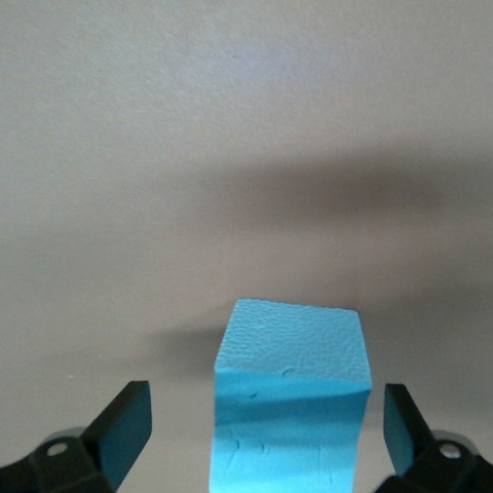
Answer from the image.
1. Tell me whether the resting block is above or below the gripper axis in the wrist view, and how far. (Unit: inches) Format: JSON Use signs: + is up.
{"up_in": 0.5}
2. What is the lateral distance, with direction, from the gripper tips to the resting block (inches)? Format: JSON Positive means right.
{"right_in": 0.4}
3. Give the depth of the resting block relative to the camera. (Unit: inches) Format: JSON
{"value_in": 5.8}
